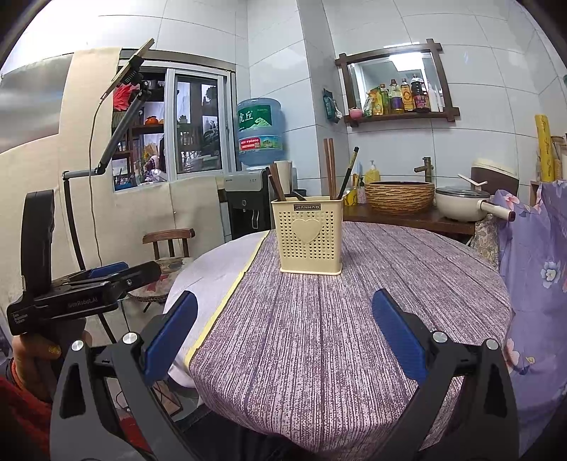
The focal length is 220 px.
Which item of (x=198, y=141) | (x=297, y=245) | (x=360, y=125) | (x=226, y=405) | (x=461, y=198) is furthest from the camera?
(x=360, y=125)

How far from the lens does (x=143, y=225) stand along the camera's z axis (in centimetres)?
90.0

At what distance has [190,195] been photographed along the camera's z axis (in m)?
1.09

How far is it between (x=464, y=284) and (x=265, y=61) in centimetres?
156.4

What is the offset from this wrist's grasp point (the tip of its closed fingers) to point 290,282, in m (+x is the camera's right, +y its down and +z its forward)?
(0.011, 0.067, 0.291)

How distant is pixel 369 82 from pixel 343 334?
1.49m

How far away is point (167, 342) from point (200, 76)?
1430mm

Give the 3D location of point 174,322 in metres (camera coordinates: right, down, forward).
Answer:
(-0.050, 0.042, 0.084)

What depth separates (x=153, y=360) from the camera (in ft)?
0.20

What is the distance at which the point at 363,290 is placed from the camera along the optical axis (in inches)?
14.03

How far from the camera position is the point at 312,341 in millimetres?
251

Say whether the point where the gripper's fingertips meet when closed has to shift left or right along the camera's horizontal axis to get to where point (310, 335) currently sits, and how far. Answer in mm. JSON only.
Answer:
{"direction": "right", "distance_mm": 34}

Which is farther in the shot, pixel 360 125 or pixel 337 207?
pixel 360 125

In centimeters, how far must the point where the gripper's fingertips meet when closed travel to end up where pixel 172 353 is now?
7.6

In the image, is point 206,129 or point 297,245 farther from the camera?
point 206,129

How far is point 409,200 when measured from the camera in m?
0.84

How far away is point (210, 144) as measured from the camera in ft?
4.02

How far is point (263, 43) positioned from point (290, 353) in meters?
1.69

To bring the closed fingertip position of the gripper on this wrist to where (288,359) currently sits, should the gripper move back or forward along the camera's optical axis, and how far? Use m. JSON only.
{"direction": "forward", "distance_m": 0.094}

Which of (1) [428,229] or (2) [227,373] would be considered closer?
(2) [227,373]

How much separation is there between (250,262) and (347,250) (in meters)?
0.25

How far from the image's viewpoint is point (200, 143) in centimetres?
118.1

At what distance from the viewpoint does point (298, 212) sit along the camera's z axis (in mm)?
417

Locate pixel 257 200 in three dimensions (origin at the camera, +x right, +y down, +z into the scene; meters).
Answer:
(-0.131, -0.142, 1.081)

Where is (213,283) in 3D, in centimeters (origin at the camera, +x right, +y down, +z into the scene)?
(-14.8, 11.3, 42.8)

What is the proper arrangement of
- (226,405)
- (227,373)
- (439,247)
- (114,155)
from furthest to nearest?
(114,155) → (439,247) → (227,373) → (226,405)

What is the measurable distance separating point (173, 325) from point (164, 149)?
1.16 metres
